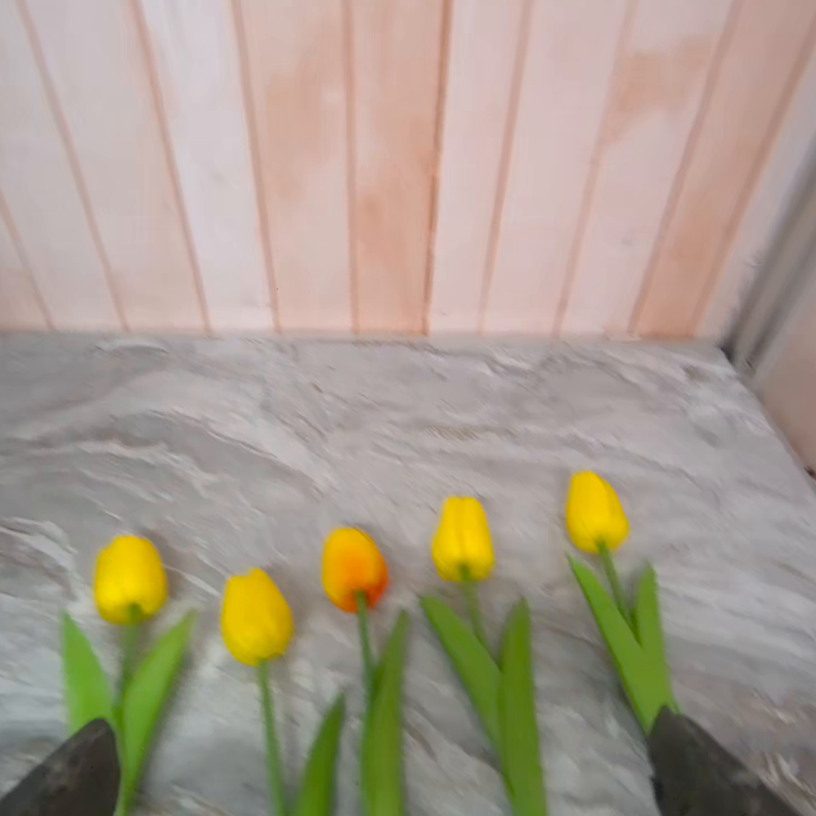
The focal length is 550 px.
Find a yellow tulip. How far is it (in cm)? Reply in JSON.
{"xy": [595, 514], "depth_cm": 31.4}
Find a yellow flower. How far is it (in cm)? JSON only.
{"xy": [132, 576], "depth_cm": 28.7}
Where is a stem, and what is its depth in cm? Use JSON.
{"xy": [268, 712], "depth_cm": 25.3}
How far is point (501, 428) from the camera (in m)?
0.402
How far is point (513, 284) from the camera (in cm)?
46.1
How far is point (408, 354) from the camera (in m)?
0.465
